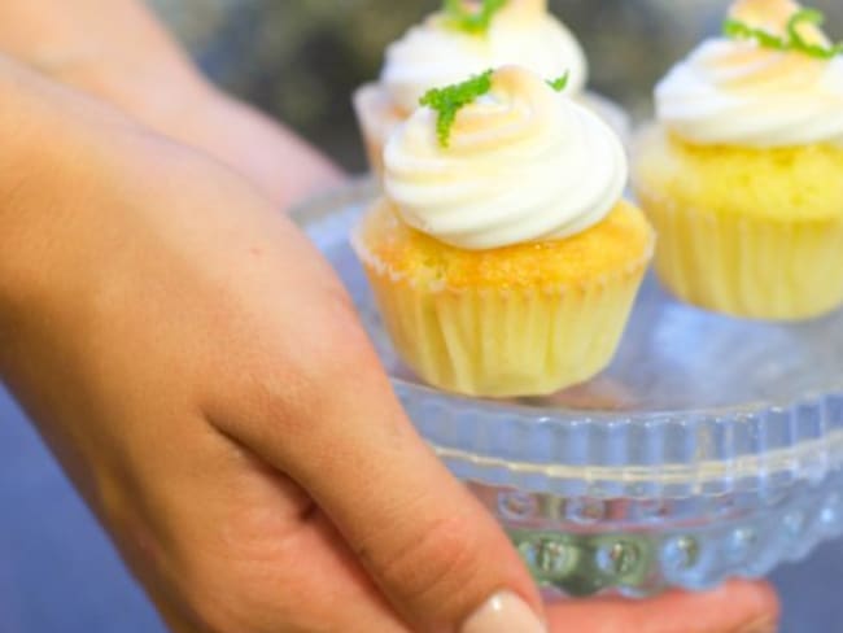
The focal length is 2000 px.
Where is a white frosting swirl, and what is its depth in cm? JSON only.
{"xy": [506, 167], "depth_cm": 43.8}
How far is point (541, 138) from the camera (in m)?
0.439
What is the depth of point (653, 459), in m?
0.416
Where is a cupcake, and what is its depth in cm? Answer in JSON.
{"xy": [503, 238], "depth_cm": 43.8}
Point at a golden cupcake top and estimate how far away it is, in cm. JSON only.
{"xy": [510, 262], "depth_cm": 44.6}
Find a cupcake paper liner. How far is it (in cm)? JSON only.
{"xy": [503, 330], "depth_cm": 45.7}
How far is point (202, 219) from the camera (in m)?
0.401
